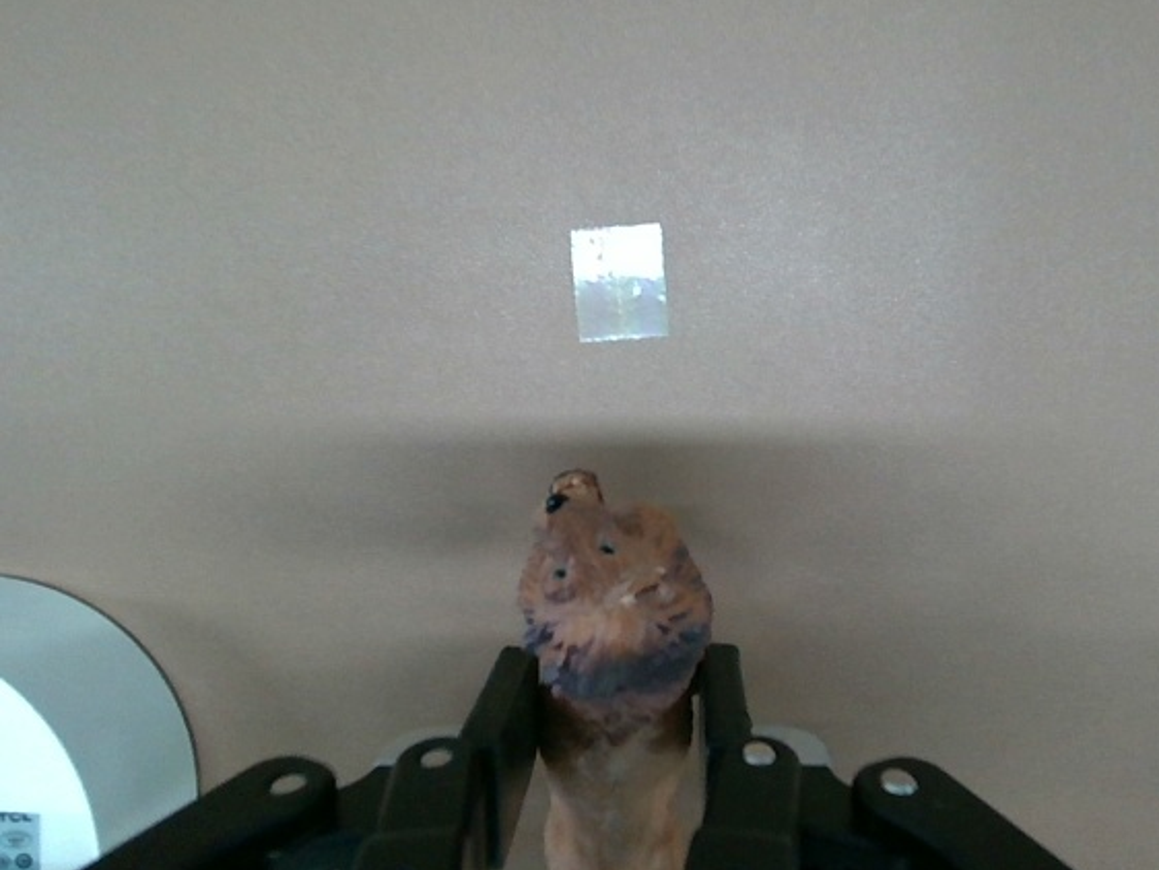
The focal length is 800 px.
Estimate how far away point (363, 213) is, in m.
0.21
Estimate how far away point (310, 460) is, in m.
0.21
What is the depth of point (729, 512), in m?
0.21
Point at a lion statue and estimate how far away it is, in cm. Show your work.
Pixel: (611, 611)
Opposite edges: (539, 674), (696, 674)
Size in the image = 696 - 539 = 157 px
Actual size ≈ 2.7 cm
Distance = focal length * actual size / size in the image = 800 * 2.7 / 157 = 13.8 cm
